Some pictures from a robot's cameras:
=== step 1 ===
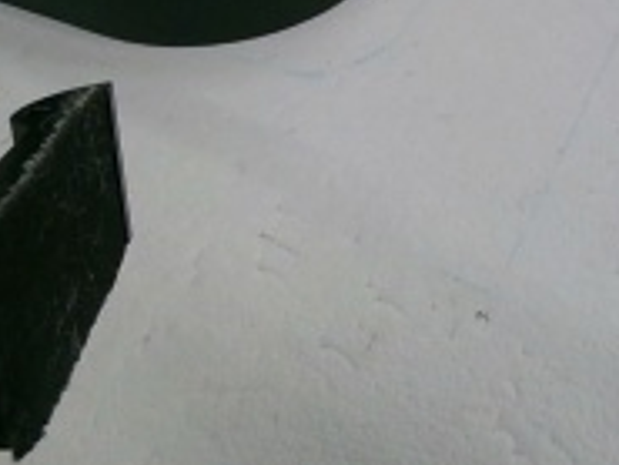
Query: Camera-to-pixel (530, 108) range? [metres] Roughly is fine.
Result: 0.23
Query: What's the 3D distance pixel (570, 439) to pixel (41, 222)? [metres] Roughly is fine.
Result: 0.13
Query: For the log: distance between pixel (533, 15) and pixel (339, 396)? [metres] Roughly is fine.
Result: 0.17
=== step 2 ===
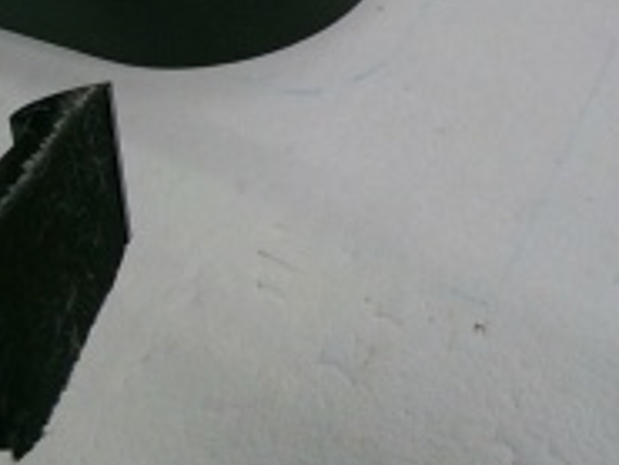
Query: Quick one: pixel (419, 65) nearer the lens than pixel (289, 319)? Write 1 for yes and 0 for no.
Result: 0
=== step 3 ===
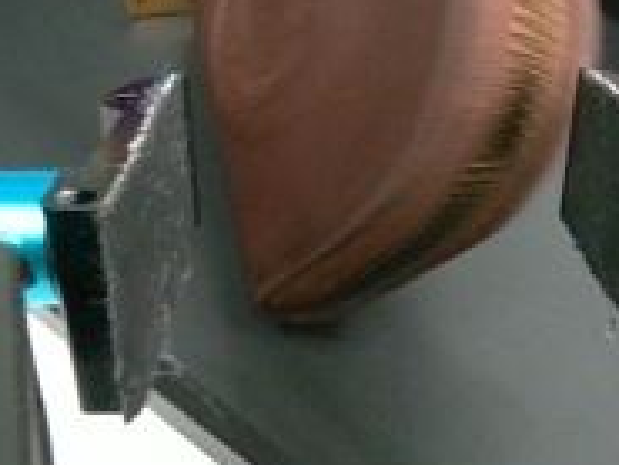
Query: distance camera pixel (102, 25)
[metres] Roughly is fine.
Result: 0.20
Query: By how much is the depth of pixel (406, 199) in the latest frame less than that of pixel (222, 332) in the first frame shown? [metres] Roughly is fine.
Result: 0.08
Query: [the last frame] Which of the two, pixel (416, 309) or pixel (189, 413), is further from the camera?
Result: pixel (416, 309)
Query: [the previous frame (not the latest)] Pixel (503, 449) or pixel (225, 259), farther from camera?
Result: pixel (225, 259)
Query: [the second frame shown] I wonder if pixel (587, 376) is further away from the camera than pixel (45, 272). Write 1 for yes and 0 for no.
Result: 1
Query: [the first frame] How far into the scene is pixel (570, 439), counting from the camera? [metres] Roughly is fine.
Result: 0.17
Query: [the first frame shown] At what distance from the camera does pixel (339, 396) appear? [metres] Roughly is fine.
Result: 0.18
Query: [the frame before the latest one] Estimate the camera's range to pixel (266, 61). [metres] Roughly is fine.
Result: 0.27
